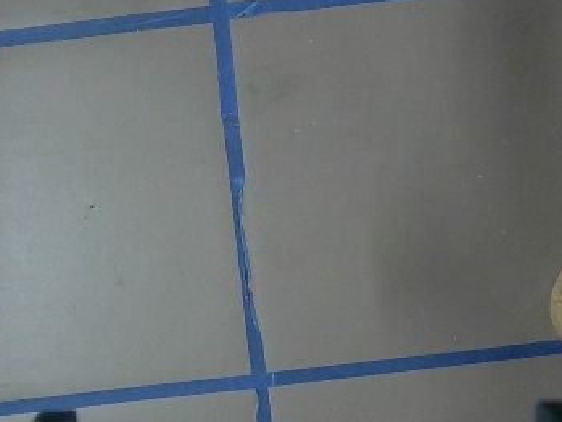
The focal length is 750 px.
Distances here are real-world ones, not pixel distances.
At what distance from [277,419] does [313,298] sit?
3.46 inches

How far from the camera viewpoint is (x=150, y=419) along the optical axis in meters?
0.508

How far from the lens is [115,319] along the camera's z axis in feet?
1.601

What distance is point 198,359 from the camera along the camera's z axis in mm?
498

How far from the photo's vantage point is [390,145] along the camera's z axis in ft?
1.532

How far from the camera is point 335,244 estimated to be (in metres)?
0.482

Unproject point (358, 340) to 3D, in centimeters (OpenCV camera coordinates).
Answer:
(5.0, 8.4, 50.0)

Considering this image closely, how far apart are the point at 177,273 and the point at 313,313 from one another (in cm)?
9.1

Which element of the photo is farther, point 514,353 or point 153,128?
point 514,353

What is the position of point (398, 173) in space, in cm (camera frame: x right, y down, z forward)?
(7.3, -2.4, 47.2)

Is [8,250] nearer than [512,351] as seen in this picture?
Yes

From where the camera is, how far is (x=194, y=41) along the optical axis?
44.3cm

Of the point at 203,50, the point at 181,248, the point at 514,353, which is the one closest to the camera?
the point at 203,50

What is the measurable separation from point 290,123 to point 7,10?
183 millimetres

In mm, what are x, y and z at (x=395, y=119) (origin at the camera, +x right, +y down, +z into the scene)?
(70, -56, 463)

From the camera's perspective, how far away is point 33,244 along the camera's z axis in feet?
1.547

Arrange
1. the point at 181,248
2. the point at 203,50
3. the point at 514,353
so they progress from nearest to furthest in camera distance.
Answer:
the point at 203,50 < the point at 181,248 < the point at 514,353

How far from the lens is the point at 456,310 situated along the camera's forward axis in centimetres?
49.8

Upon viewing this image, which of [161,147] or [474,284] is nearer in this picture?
[161,147]

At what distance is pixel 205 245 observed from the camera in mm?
478

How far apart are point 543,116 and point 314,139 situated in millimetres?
142

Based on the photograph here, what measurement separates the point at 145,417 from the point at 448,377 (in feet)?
0.664

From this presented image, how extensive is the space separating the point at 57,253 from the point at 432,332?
24.8 cm
